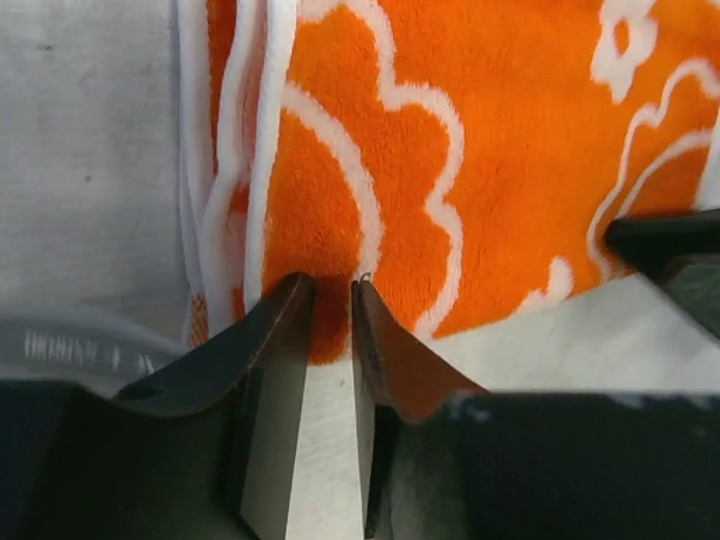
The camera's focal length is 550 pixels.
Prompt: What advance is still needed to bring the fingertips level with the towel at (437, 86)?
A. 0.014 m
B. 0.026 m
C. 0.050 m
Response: C.

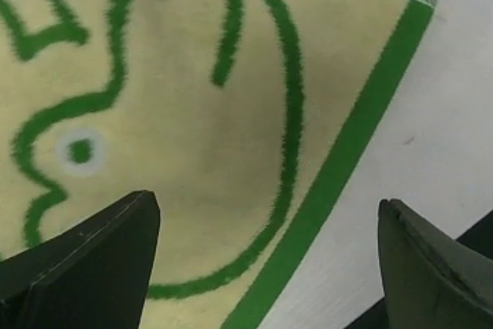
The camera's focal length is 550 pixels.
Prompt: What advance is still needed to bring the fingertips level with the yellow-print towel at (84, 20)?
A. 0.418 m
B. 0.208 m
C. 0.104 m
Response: C.

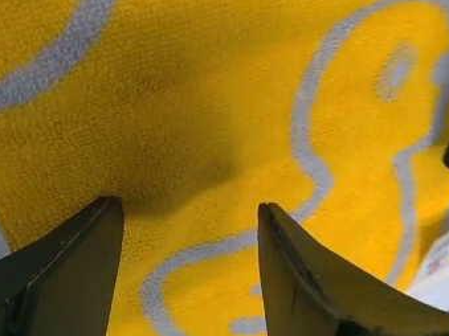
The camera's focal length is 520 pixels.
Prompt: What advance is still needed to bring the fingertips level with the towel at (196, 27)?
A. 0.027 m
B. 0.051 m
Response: A.

